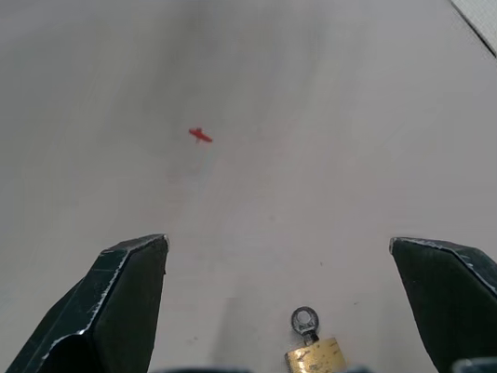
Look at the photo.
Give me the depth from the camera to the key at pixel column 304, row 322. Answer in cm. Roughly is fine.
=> 16cm.
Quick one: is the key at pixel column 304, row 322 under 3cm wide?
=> Yes.
